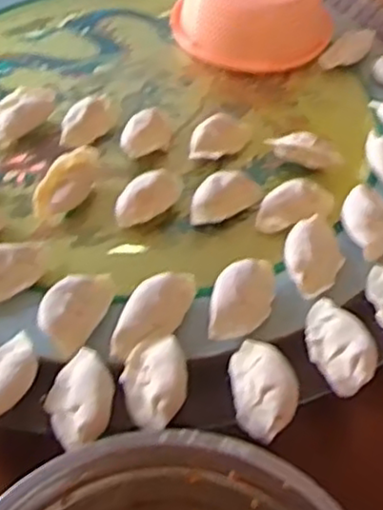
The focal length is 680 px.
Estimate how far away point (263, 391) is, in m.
0.442
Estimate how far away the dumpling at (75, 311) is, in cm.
48.4
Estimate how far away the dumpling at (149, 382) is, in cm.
44.9
